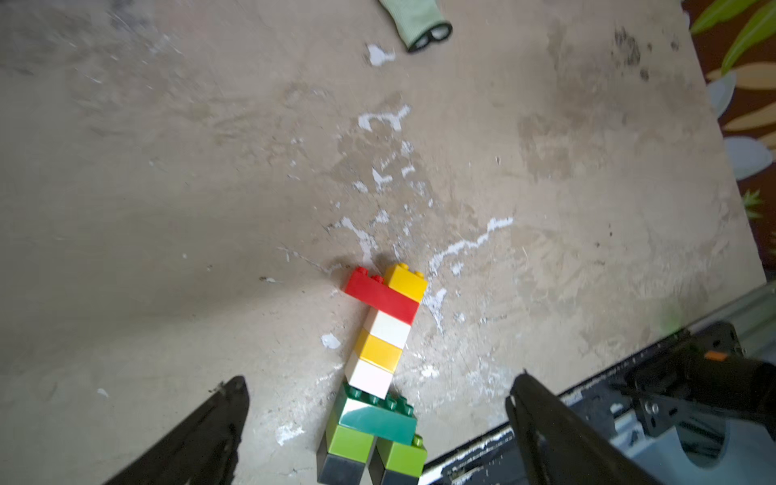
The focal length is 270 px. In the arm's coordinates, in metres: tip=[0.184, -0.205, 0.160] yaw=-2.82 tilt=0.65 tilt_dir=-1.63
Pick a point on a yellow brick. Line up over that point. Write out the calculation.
Yellow brick: pixel (408, 283)
Where the gripper would land: (338, 320)
Offset right in the image: about 0.055 m
Offset up in the image: about 0.030 m
Image right, in the arm's axes = (cos(yaw), sin(yaw)) = (cos(-2.82), sin(-2.82)) = (-0.949, -0.316)
Image up, in the arm's axes = (-sin(yaw), cos(yaw)) = (0.316, -0.949)
Move = offset right * image right + offset up * image up = 0.055 * (-0.949, -0.316) + 0.030 * (0.316, -0.949) = (-0.043, -0.046) m
Target = tip + move = (0.184, -0.205) + (-0.043, -0.046) = (0.141, -0.251) m
Length of the move = sqrt((-0.043)^2 + (-0.046)^2) = 0.063 m
Lined up to begin with (within 0.02 m)? 0.063 >= 0.02, so no
